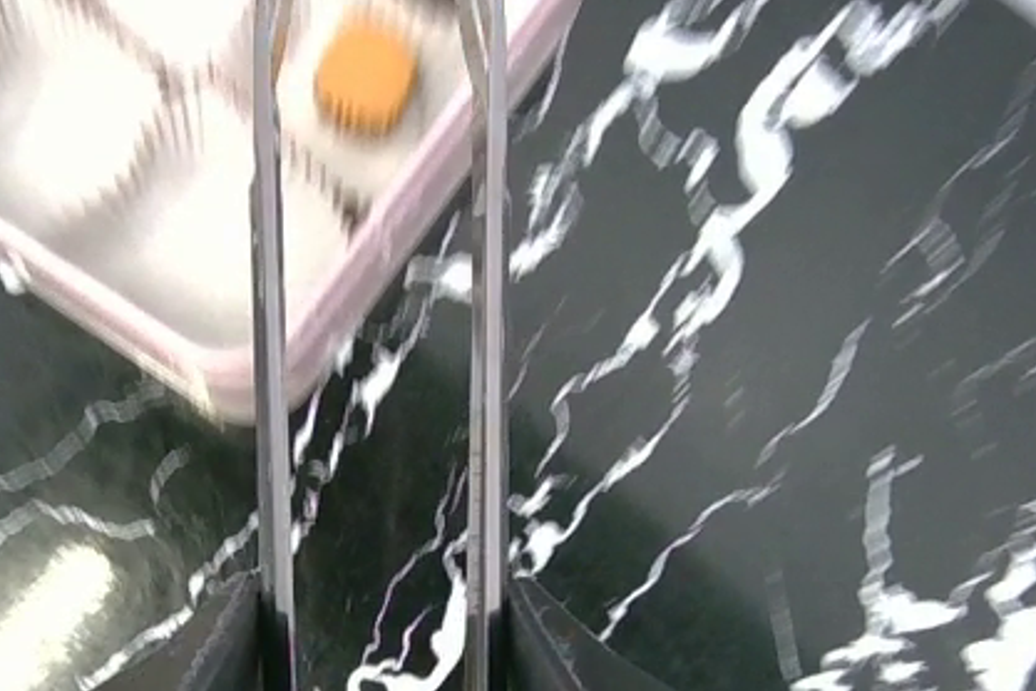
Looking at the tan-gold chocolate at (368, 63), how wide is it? 1.0 inches.
